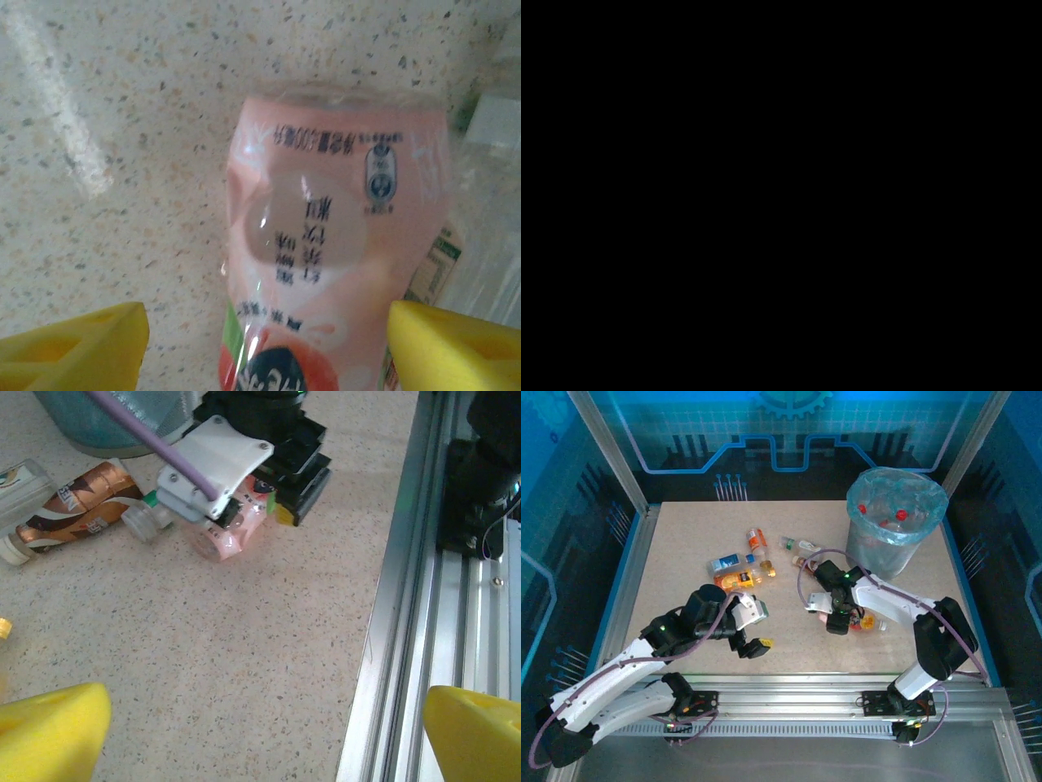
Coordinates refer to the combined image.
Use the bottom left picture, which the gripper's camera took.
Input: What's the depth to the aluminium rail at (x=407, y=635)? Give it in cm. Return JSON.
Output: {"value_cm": 31.8}
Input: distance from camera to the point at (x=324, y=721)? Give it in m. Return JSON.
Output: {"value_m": 0.278}
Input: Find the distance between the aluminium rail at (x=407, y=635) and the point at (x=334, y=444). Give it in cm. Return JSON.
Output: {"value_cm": 29.6}
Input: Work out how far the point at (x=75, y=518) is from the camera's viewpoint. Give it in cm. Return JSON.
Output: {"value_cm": 34.1}
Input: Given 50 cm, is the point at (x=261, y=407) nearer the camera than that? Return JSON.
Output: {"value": true}
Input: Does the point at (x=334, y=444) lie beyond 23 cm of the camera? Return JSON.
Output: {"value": true}
